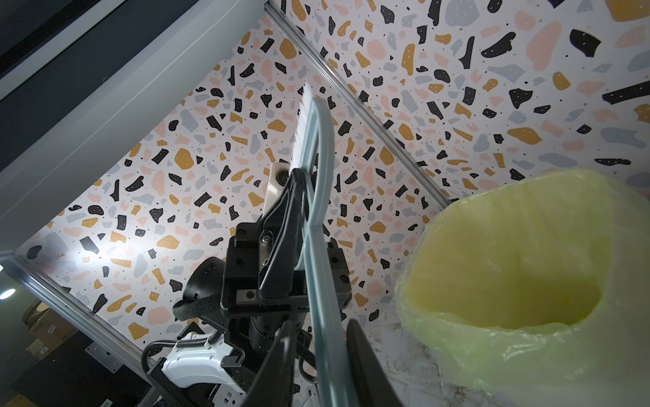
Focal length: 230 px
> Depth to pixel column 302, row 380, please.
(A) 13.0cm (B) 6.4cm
(B)
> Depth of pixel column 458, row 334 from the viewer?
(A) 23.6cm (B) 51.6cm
(A)
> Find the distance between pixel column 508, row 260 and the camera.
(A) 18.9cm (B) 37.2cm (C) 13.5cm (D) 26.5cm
(B)
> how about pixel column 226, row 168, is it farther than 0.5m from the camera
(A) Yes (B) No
(A)
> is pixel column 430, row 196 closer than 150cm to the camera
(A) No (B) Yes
(B)
